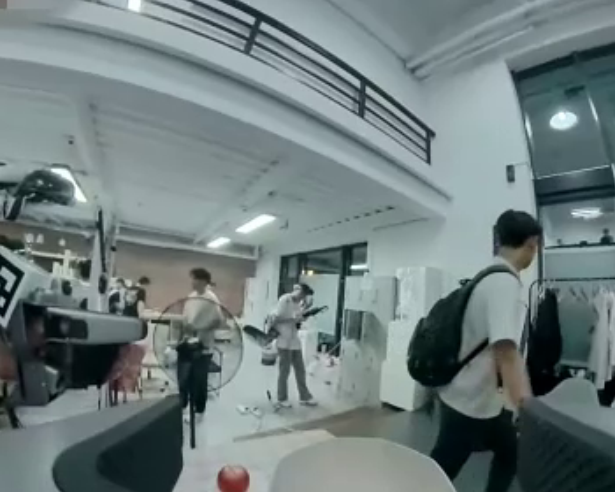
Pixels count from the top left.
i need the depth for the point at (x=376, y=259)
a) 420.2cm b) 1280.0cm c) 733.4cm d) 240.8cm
a

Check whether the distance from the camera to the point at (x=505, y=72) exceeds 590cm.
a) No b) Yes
a

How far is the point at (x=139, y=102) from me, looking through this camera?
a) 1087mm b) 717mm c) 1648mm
c

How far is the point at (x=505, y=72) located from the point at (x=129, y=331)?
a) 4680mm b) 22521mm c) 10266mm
a

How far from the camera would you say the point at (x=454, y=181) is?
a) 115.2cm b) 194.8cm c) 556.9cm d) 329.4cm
d

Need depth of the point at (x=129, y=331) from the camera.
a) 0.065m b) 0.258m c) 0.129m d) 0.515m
b

